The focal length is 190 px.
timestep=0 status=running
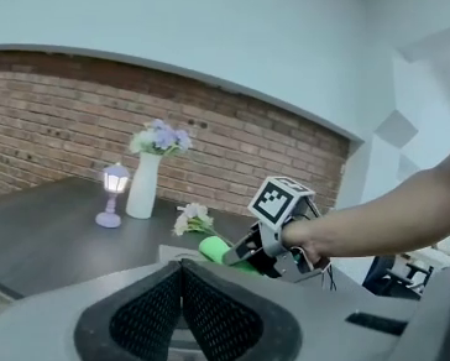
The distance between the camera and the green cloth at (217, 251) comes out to 393 millimetres.
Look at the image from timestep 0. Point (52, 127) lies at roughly 724 millimetres from the camera.
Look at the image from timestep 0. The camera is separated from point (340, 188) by 1332 millimetres.
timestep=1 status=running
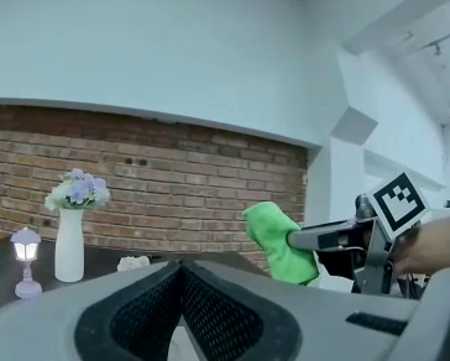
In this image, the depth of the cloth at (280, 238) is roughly 302 millimetres.
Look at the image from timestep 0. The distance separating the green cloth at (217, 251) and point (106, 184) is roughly 343 millimetres.
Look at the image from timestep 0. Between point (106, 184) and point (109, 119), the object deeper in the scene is point (109, 119).
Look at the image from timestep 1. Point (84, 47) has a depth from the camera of 604 millimetres.
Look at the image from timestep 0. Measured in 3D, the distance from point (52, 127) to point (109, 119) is 354 millimetres.
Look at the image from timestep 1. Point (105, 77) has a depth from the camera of 654 millimetres.
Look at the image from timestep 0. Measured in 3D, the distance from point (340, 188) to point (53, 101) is 1941 millimetres.
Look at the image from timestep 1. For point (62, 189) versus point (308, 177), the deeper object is point (308, 177).
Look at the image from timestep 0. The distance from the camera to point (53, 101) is 704 millimetres.
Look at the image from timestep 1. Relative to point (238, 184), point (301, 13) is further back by 201 millimetres.
